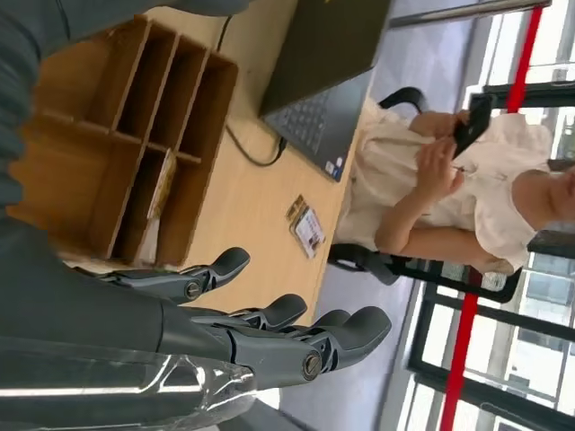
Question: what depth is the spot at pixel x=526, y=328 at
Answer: 2.953 metres.

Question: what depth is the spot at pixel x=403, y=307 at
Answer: 3.267 metres.

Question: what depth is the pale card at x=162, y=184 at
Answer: 0.306 metres.

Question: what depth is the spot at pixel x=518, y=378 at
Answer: 3.073 metres.

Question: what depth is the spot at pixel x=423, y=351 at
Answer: 3.401 metres.

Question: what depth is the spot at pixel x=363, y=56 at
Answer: 0.366 metres.

